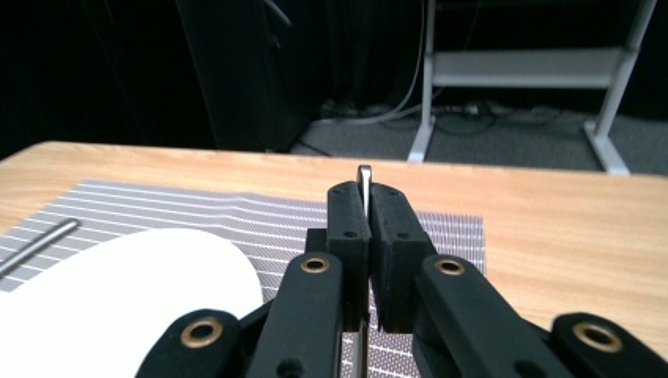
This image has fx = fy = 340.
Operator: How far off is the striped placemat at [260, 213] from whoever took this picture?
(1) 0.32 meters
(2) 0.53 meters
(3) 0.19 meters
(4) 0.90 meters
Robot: 1
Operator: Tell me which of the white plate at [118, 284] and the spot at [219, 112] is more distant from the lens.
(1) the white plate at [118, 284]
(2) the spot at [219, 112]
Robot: 2
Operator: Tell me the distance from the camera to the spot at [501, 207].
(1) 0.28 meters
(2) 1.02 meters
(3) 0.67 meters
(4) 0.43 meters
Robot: 1
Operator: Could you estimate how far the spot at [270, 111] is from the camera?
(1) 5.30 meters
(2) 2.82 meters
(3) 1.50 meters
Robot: 3
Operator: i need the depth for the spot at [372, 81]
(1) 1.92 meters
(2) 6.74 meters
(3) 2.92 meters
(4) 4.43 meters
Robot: 1
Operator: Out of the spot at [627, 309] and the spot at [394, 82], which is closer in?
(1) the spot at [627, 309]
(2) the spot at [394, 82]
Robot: 1
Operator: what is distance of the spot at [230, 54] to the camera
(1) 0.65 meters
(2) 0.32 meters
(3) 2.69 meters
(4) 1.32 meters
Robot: 4
